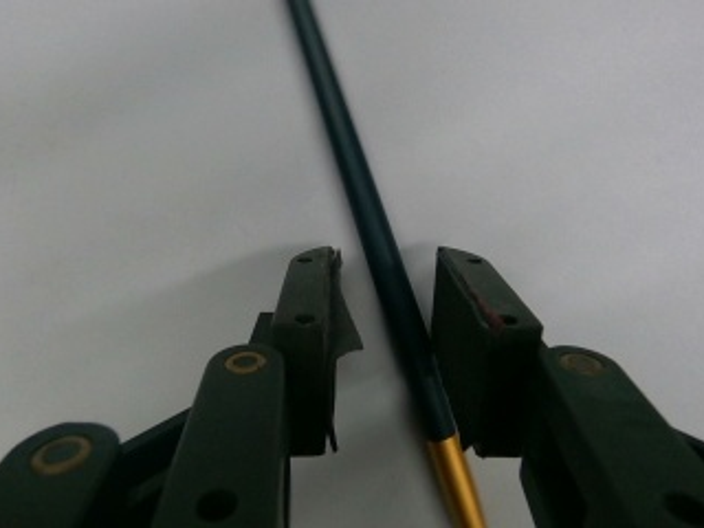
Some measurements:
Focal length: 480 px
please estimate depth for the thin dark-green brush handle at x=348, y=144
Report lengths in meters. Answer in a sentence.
The thin dark-green brush handle at x=348, y=144 lies at roughly 0.106 m from the camera.
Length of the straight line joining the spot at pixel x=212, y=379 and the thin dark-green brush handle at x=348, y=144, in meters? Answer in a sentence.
Between the spot at pixel x=212, y=379 and the thin dark-green brush handle at x=348, y=144, the distance is 0.063 m.
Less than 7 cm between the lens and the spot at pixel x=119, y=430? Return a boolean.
False
